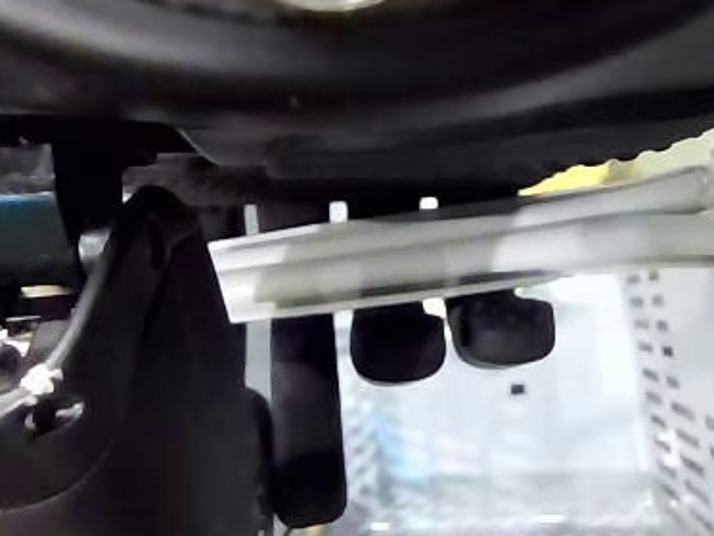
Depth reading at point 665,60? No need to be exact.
Around 59mm

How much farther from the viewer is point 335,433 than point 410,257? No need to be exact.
Around 20mm

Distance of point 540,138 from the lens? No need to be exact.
Around 72mm

